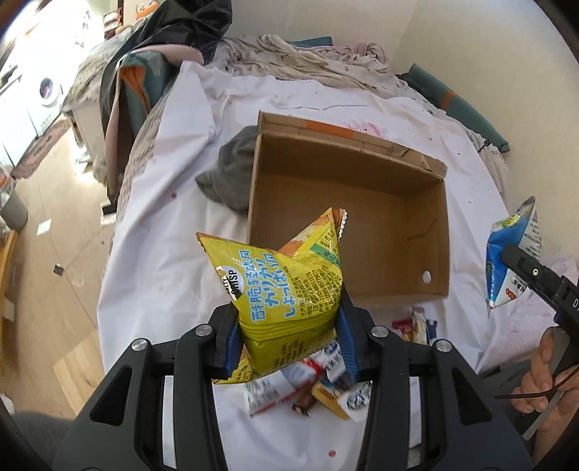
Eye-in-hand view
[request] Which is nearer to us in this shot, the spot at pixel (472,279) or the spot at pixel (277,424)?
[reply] The spot at pixel (277,424), it seems.
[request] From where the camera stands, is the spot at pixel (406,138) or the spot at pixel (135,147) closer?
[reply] The spot at pixel (135,147).
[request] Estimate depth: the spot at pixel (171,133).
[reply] Approximately 0.363 m.
